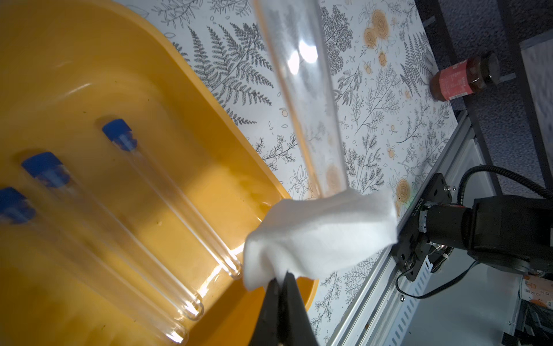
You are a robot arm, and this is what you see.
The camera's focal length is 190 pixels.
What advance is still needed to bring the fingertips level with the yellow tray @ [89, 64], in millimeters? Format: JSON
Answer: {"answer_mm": 88}
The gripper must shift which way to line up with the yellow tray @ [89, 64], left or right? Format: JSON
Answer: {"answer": "left"}
